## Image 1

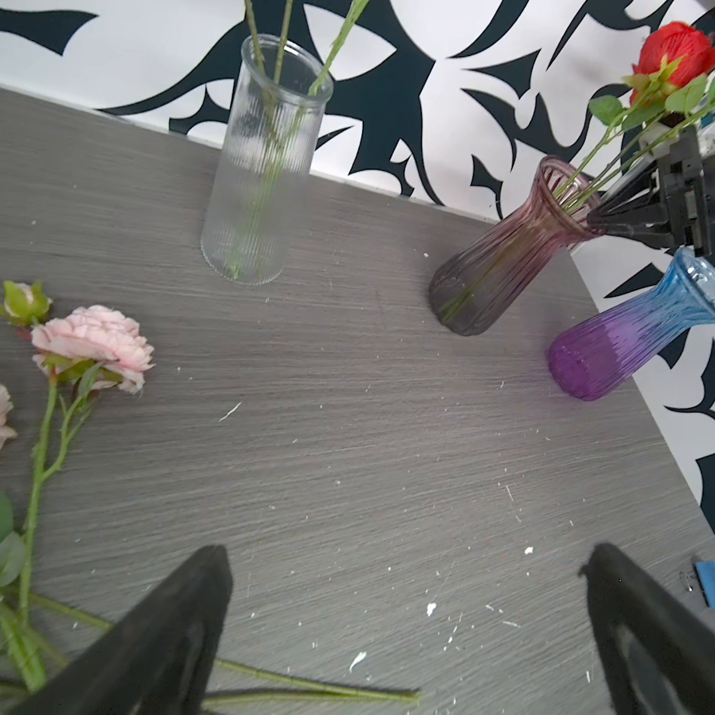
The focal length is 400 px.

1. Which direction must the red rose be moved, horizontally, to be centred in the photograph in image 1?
left
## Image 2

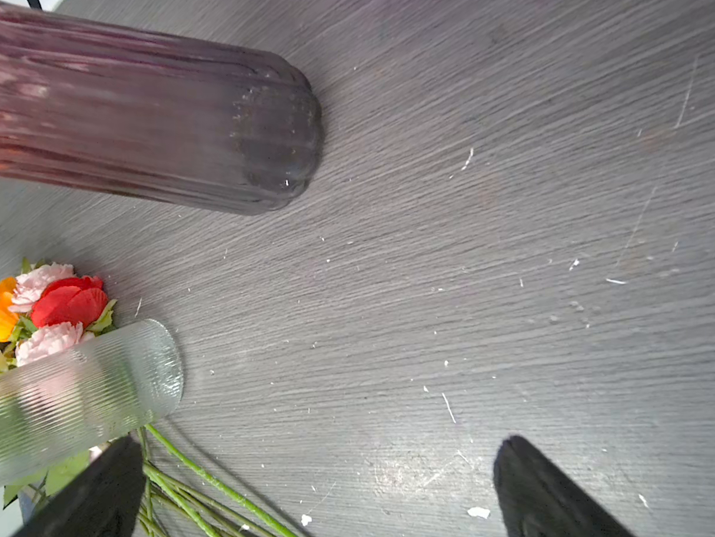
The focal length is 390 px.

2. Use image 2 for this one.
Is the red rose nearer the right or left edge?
left
